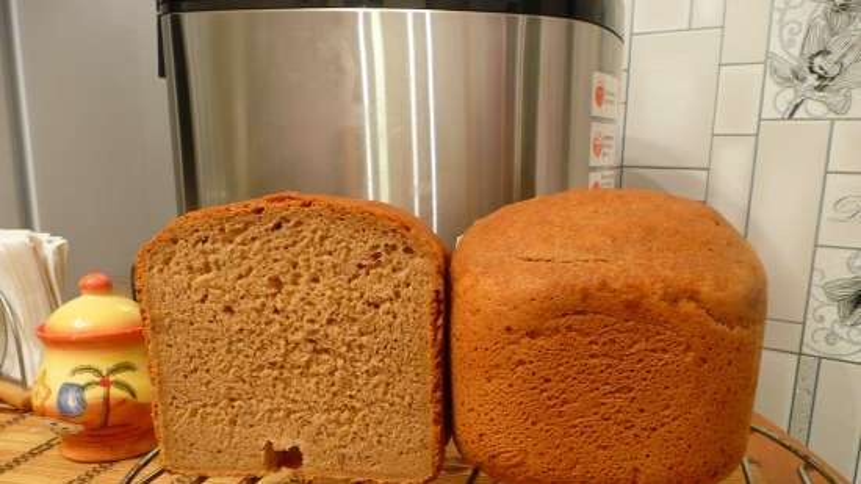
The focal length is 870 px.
From where the picture was taken, the ceramic jar at column 96, row 375 is about 47.0 cm away.
The distance between the lens and the spot at pixel column 720, row 404 is 40.4 cm.
The distance between the lens and the yellow lid on jar at column 94, row 312 is 47.9 cm.
The distance from the camera to the stainless steel body at column 385, row 105 is 48.3 cm.
A string stretched from the stainless steel body at column 385, row 105 to the ceramic jar at column 96, row 375 would measure 21.5 cm.
